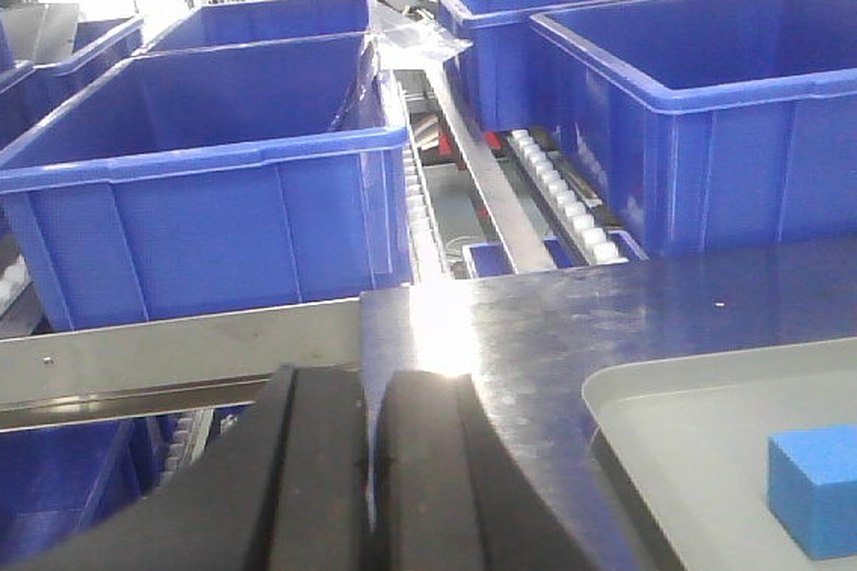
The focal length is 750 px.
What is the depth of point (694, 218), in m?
0.618
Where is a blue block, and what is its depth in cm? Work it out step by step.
Pixel: (813, 470)
Endpoints: (812, 429), (812, 558)
Size in pixels = 558 − 429 = 129 px
True size ≈ 5.0 cm
Depth = focal length × true size ÷ size in pixels = 750 × 5.0 ÷ 129 = 29.1 cm
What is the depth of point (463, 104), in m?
1.028
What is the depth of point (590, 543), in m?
0.345
